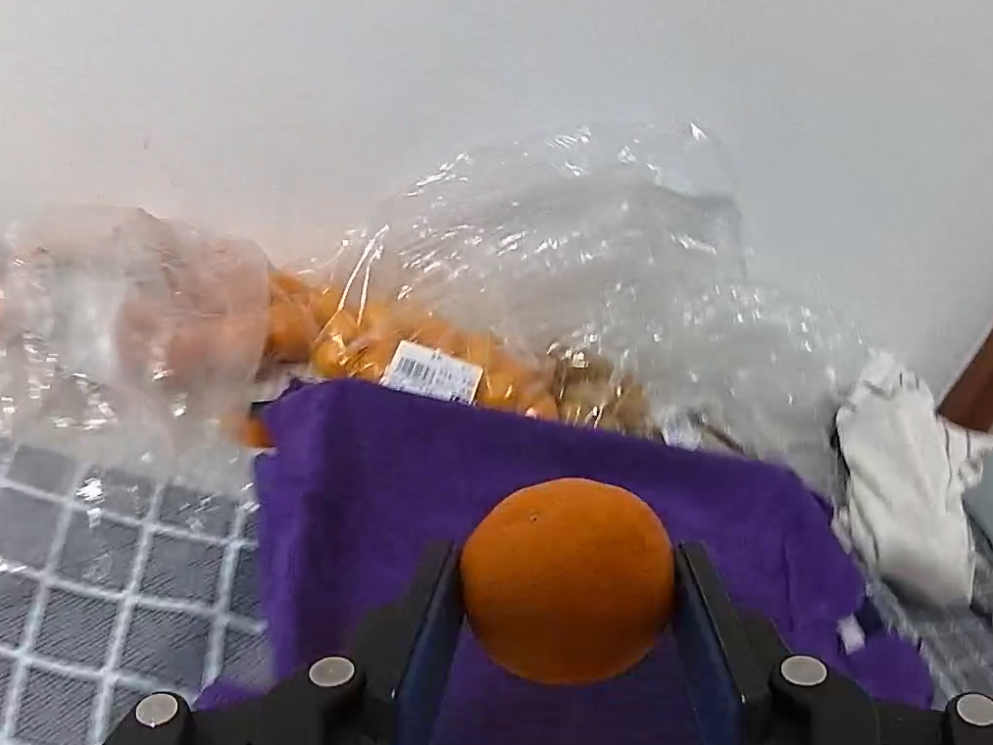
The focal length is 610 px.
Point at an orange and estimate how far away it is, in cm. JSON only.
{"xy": [567, 570], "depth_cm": 10.2}
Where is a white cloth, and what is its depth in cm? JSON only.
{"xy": [916, 464], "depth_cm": 42.6}
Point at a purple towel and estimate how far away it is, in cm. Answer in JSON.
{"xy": [371, 472], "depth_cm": 30.1}
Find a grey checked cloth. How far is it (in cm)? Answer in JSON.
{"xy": [104, 573], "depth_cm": 19.3}
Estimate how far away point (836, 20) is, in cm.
36.1
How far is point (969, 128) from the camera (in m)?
0.436
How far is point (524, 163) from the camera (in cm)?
39.0
